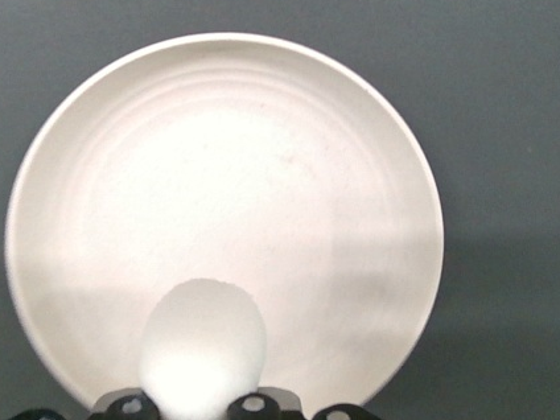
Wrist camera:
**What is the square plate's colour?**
White, but it's round, not square.

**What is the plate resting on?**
The plate is on a plain dark grey surface.

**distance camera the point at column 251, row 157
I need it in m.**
0.247 m

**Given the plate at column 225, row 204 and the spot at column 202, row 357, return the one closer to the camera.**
the spot at column 202, row 357

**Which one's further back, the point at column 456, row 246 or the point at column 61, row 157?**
the point at column 456, row 246

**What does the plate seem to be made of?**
It looks like ceramic or hard plastic.

